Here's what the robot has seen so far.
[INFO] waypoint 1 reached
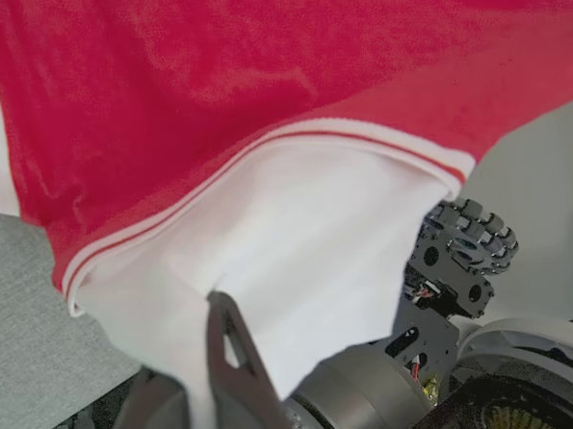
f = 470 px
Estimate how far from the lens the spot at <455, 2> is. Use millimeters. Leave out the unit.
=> 262
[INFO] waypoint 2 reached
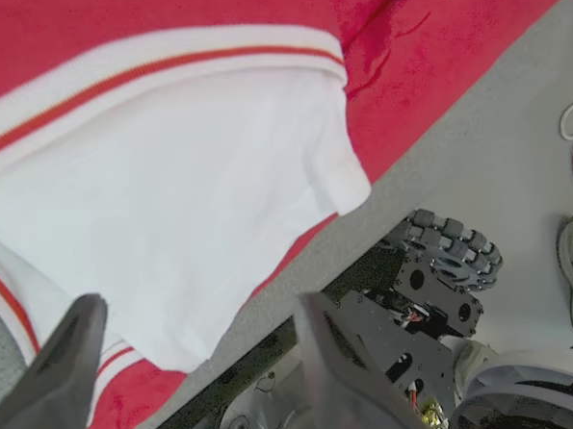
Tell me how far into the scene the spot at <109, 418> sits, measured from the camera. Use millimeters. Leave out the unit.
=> 176
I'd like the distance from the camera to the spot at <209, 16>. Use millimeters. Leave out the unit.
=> 156
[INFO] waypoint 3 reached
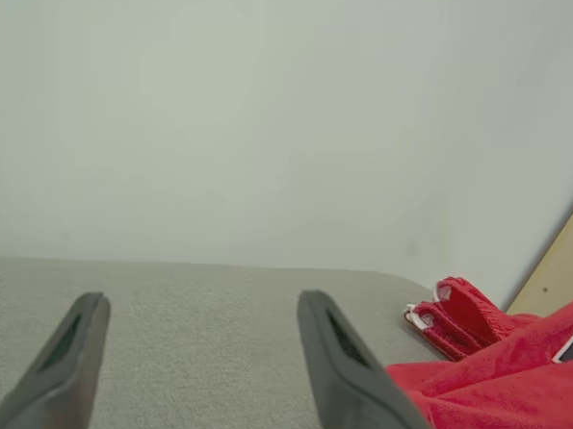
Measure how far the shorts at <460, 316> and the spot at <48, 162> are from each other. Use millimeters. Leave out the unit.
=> 506
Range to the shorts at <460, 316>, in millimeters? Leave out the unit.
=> 485
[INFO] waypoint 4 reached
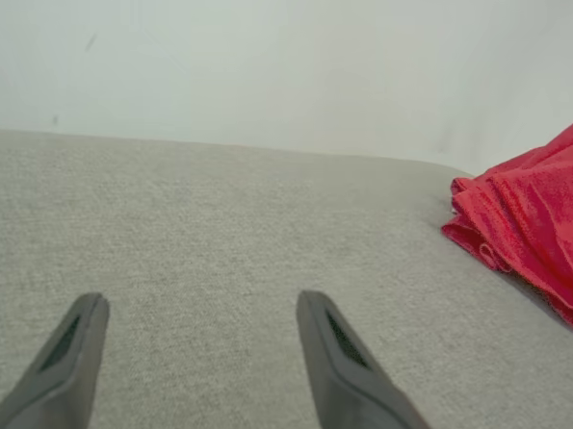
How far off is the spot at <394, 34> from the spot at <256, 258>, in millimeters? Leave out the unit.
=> 636
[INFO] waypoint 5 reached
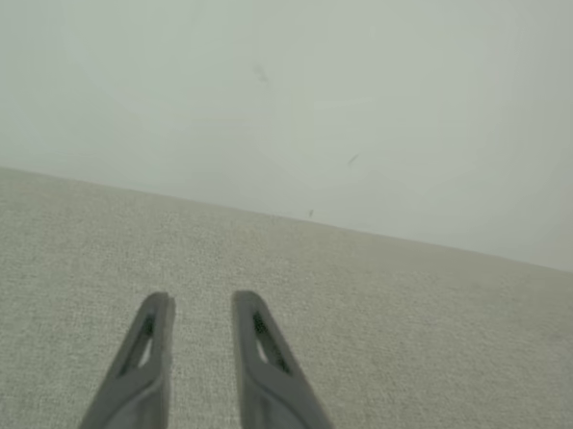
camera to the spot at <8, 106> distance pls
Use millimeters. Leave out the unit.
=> 574
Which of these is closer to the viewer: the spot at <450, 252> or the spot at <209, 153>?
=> spot at <450, 252>
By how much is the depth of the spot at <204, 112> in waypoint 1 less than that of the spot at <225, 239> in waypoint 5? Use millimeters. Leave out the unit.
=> 159
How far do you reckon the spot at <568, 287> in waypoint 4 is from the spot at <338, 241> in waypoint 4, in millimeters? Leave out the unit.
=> 141
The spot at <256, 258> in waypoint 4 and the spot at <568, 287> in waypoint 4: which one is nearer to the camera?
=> spot at <256, 258> in waypoint 4
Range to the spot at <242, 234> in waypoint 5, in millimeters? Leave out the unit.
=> 377
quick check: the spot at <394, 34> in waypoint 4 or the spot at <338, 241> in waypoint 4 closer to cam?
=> spot at <338, 241> in waypoint 4
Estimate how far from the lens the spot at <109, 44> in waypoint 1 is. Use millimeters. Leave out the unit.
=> 184
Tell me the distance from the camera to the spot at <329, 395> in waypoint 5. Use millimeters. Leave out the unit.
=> 244
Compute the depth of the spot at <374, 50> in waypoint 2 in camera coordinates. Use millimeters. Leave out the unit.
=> 227
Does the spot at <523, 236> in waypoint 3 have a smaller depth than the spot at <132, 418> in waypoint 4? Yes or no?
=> No
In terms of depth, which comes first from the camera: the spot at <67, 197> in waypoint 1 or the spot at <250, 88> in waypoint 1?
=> spot at <67, 197> in waypoint 1
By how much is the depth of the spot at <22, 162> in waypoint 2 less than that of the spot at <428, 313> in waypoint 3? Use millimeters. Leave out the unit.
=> 379
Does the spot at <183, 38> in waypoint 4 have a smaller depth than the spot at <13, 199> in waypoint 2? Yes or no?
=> No
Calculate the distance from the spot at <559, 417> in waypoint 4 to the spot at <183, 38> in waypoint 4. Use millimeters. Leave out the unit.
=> 515
